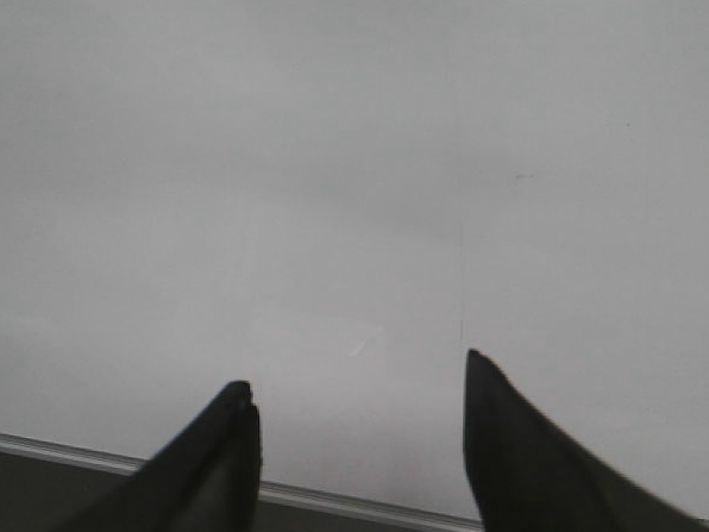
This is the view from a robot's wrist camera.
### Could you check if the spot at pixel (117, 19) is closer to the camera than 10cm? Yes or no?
No

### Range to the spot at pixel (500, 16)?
27.3cm

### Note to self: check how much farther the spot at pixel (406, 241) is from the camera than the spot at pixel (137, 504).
25.7cm

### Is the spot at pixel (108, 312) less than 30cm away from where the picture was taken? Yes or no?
No

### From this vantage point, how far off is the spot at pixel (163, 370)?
40.3cm

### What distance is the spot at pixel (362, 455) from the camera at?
40.4cm

